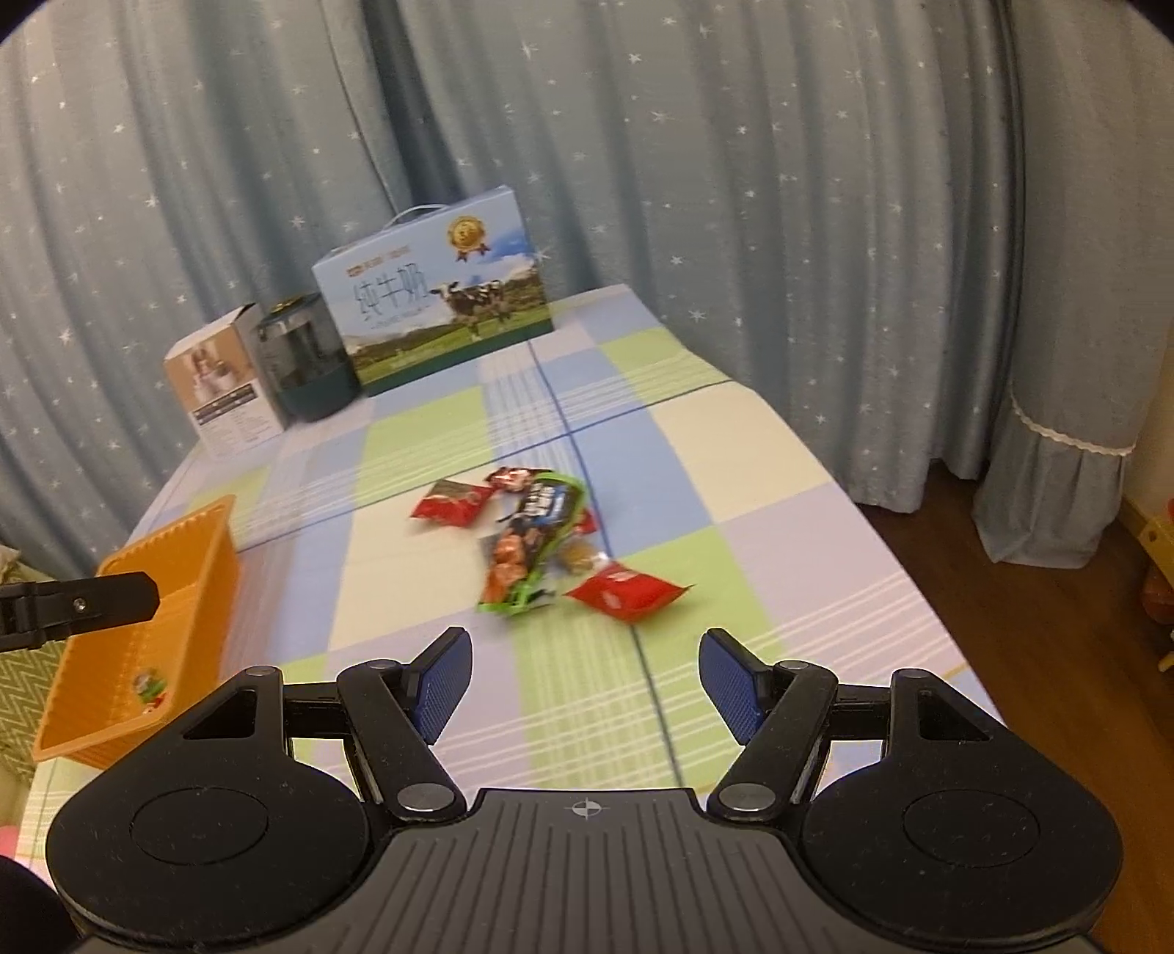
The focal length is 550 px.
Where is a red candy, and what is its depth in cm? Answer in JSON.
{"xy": [617, 591], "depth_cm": 31.9}
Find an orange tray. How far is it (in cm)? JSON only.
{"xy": [189, 564], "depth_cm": 46.8}
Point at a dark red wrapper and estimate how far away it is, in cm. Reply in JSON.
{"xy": [454, 505], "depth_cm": 43.1}
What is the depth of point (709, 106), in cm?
71.9
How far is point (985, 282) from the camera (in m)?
0.940
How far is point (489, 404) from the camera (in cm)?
59.7
